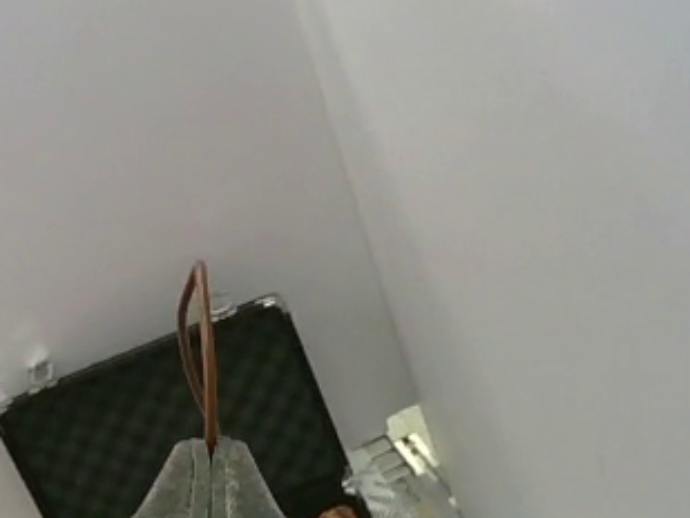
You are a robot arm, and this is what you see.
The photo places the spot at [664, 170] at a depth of 34 centimetres.
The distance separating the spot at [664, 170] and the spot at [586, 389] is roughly 17 centimetres.
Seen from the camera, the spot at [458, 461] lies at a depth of 86 centimetres.
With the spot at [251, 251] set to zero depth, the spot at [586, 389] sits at -38 centimetres.
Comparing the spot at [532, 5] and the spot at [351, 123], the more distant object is the spot at [351, 123].
